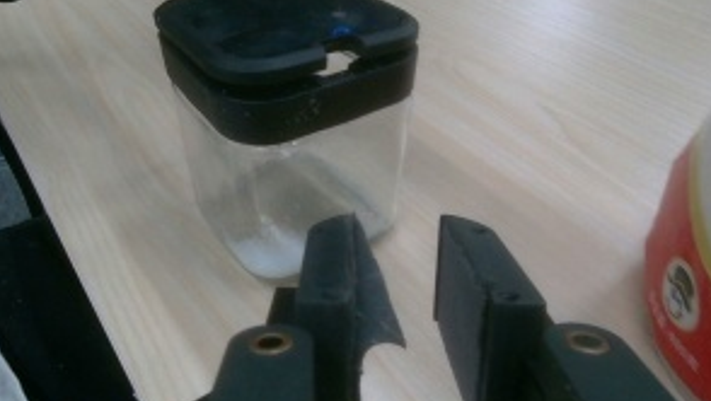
Question: How far does the camera sit from point x=134, y=293? Roughly is fine.
Answer: Approximately 20 cm

Question: Checking: how far is point x=124, y=225 from point x=206, y=22? Roughly is fine.
Answer: Approximately 11 cm

Question: How far would I have to move to get from point x=59, y=358 to point x=211, y=315 in a straight line? Roughly is fine.
Answer: Approximately 12 cm

Question: When you look at this photo, can you tell me which of the two, point x=211, y=315 or point x=206, y=22, is positioned farther away from the camera that took it?
Answer: Point x=211, y=315

Question: Measure point x=51, y=247 to point x=704, y=242, straight line. Roughly is fine.
Answer: Approximately 32 cm

Question: Quick one: depth of point x=704, y=242? Roughly is fine.
Answer: Approximately 15 cm

